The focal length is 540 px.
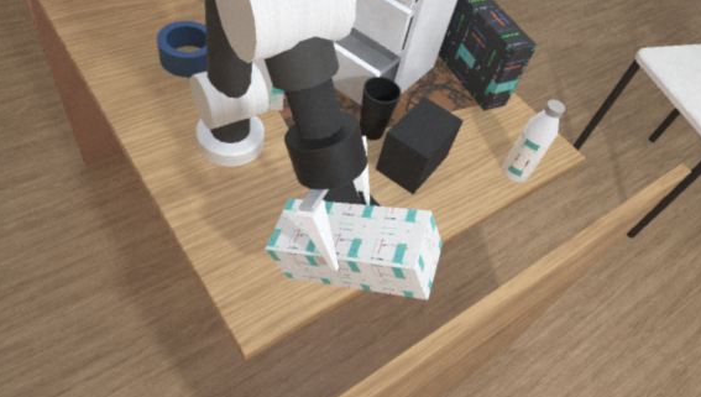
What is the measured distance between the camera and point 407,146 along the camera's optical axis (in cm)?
86.9

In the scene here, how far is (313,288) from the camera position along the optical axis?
80.0 centimetres

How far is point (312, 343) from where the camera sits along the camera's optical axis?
1.409 metres

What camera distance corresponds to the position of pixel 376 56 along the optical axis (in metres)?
1.122

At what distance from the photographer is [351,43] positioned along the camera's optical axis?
113.3 centimetres

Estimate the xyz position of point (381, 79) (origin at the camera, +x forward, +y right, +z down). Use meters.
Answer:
(0.945, 0.055, -0.210)

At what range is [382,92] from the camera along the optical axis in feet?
3.162

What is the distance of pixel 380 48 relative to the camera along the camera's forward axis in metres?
1.122

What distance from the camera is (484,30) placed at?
1.024 m

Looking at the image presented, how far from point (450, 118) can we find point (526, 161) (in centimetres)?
16.0

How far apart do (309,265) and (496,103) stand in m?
0.635

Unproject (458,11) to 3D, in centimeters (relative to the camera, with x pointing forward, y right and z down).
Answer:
(107.7, 21.8, -37.8)

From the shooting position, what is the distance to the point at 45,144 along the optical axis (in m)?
1.647

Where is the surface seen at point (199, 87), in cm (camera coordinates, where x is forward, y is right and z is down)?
(80.6, -22.6, -16.7)
